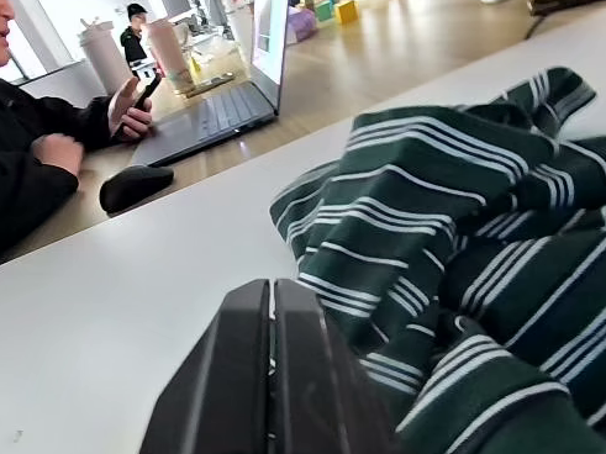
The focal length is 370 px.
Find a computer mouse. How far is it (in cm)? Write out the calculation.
Location: (136, 183)
Opposite edges: (100, 201), (168, 167)
Size in the image = sqrt((168 - 100)^2 + (201 - 167)^2) = 76 px
Actual size: about 8.7 cm
Distance from the camera = focal length * actual size / size in the image = 370 * 8.7 / 76 = 42.4 cm
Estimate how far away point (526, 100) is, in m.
0.189
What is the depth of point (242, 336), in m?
0.069
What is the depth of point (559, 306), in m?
0.126
